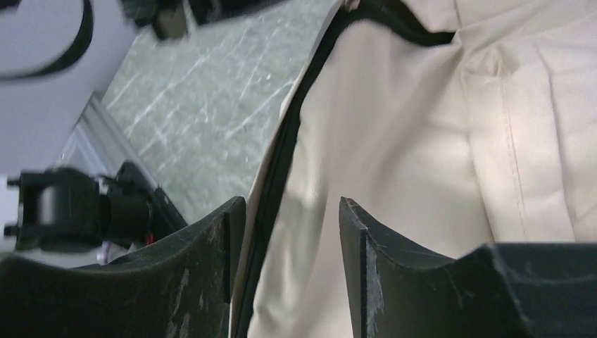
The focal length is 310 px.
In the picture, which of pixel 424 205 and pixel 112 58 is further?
pixel 112 58

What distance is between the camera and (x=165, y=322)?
0.06 metres

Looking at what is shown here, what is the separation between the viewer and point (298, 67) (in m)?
0.34

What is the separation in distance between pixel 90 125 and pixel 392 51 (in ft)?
1.85

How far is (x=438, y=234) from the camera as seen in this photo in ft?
0.61

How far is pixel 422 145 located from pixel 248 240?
0.12m

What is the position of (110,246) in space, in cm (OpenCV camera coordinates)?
(-28.4, 11.6, 44.4)

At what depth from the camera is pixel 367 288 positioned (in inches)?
3.33

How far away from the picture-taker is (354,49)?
0.500 feet

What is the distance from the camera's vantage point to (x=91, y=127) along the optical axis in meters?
0.54

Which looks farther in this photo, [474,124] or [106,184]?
[106,184]

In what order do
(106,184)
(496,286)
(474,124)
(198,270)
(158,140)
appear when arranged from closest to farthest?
(496,286), (198,270), (474,124), (106,184), (158,140)

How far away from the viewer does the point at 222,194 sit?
37.0 cm

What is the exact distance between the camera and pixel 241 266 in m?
0.16

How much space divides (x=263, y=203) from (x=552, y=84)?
0.17 metres

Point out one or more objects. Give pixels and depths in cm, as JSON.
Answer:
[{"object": "cream fabric", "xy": [408, 141], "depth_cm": 20.0}]

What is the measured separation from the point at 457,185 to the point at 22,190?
37.7 cm

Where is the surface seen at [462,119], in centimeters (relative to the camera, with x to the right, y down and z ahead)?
(10.1, -3.1, 19.3)
